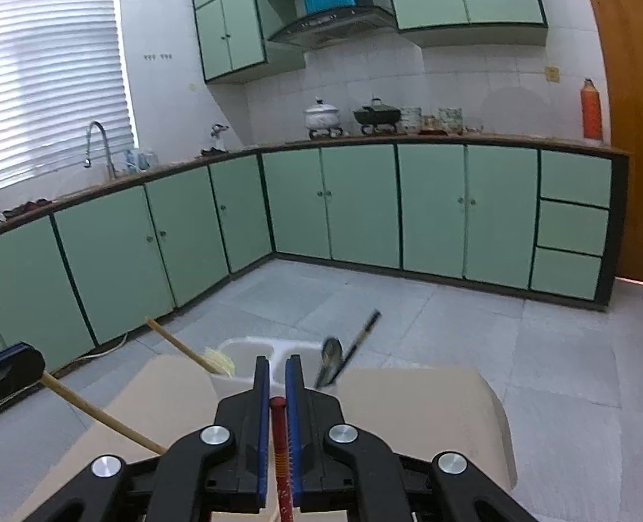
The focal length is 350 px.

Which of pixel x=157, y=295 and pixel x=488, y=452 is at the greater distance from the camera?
pixel x=157, y=295
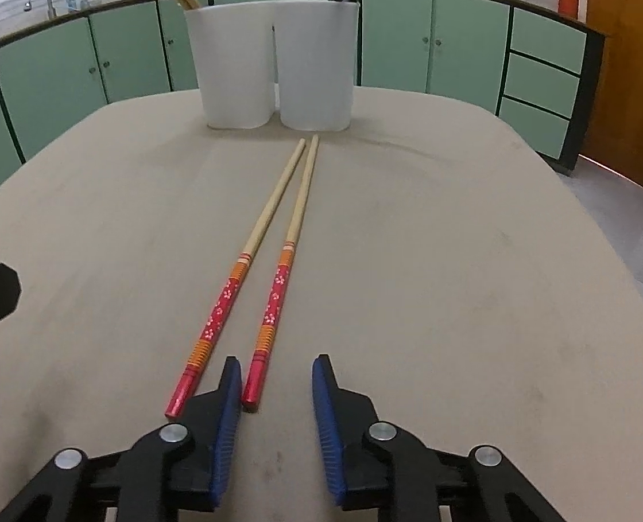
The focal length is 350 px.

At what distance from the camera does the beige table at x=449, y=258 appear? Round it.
approximately 0.2 m
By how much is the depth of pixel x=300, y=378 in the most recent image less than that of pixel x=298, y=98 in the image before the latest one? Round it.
2.4 m
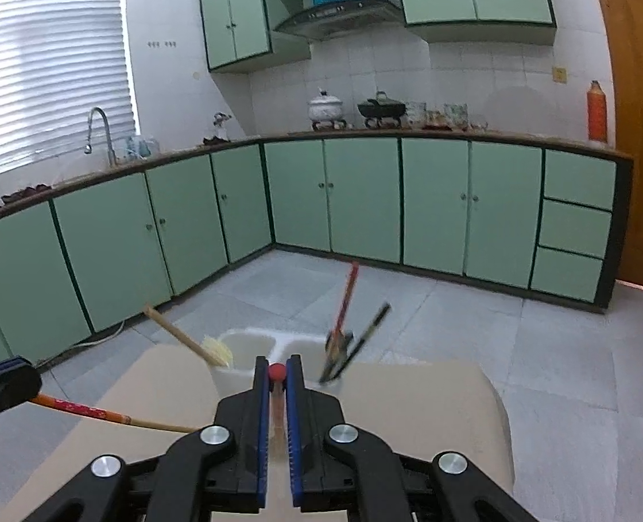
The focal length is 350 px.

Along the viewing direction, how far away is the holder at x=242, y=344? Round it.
approximately 0.4 m
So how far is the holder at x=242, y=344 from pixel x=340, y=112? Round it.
approximately 2.0 m
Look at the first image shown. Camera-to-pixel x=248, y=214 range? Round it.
approximately 2.2 m
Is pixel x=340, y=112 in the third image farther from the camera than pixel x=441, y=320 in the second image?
yep
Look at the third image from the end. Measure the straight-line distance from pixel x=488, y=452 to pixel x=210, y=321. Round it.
approximately 1.6 m
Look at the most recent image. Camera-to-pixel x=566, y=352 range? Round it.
approximately 1.2 m
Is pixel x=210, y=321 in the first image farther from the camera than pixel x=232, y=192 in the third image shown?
nope
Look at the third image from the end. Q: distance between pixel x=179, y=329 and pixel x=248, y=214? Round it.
approximately 0.9 m
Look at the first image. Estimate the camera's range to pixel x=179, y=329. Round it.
approximately 1.7 m
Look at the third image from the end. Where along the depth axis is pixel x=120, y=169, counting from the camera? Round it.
approximately 1.9 m
